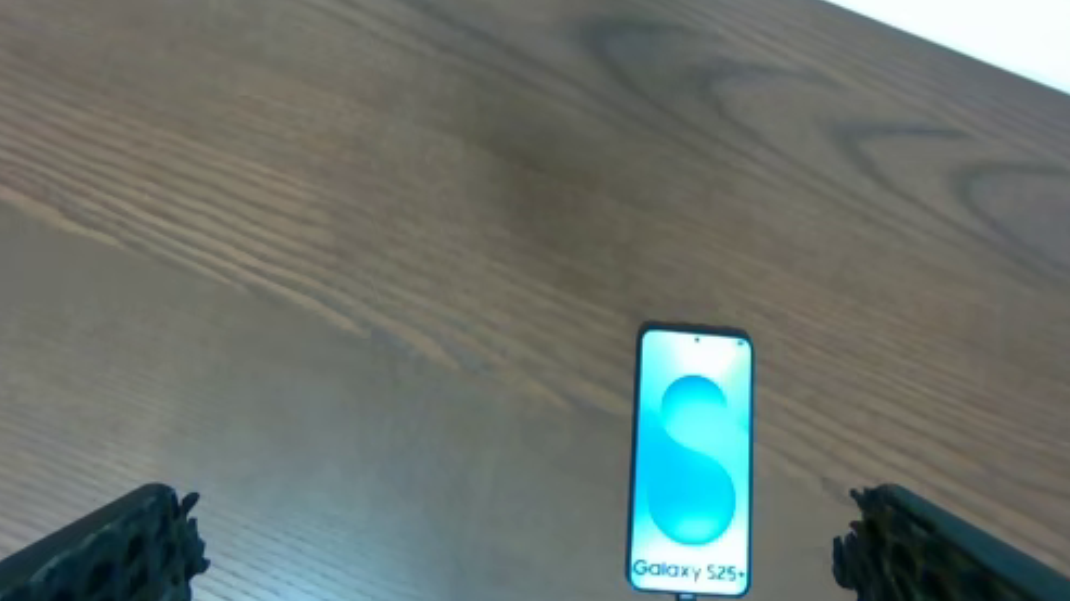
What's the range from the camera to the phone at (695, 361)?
44.7 centimeters.
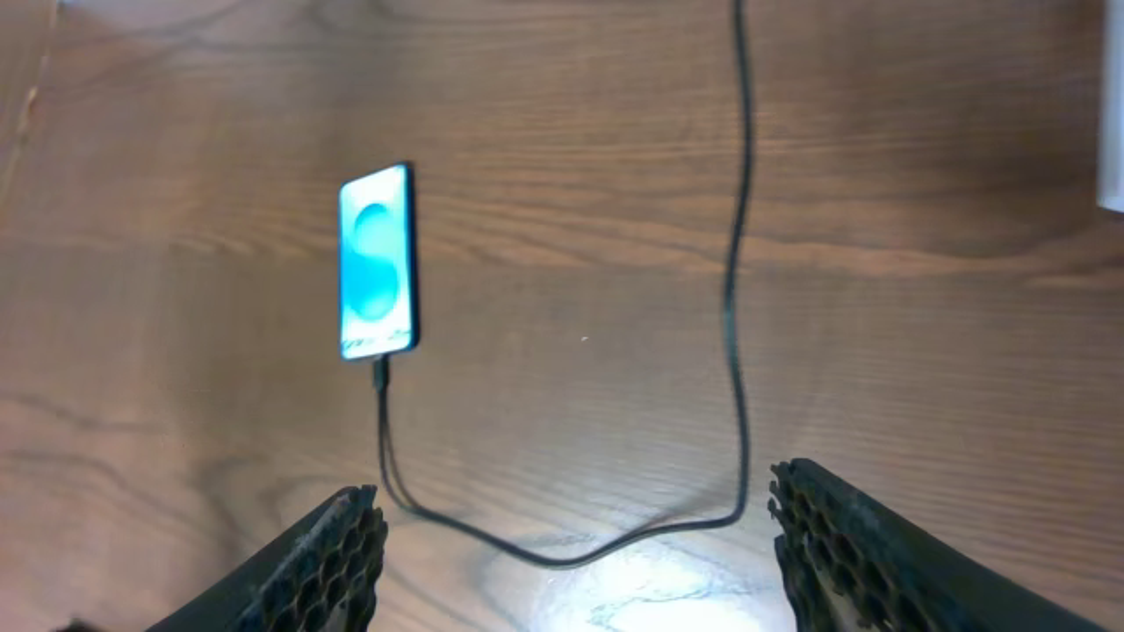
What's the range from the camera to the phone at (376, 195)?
47.9 centimeters.
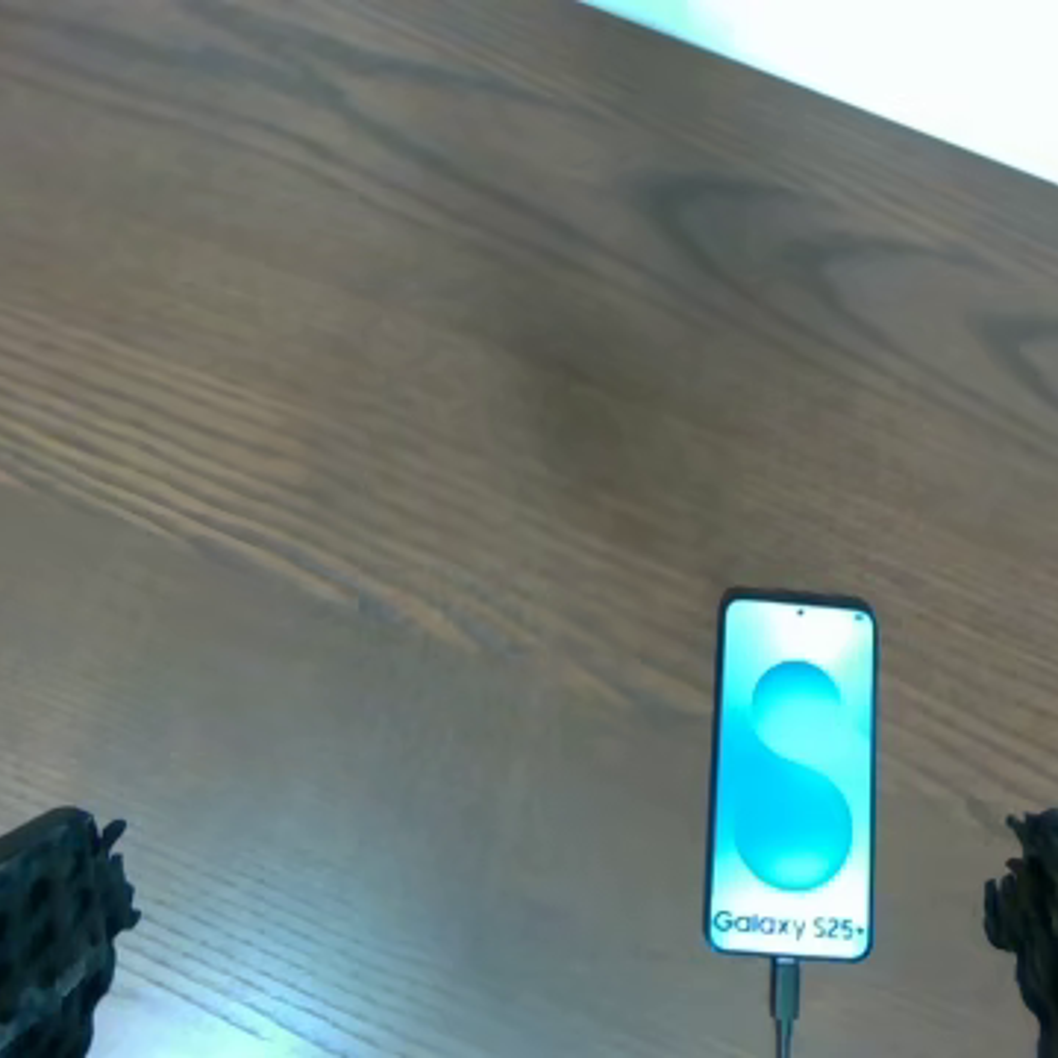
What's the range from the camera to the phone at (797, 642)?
44.7 centimeters.
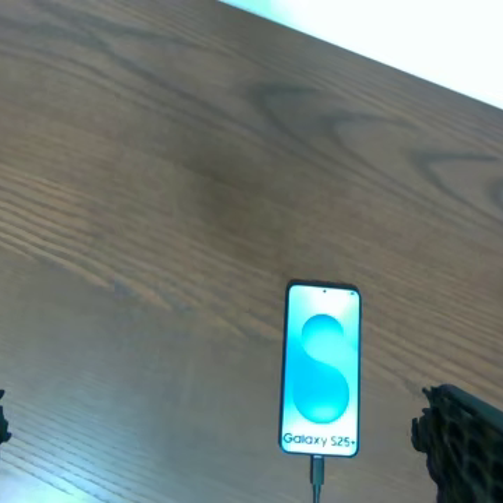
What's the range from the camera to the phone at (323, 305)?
44.6 centimeters.
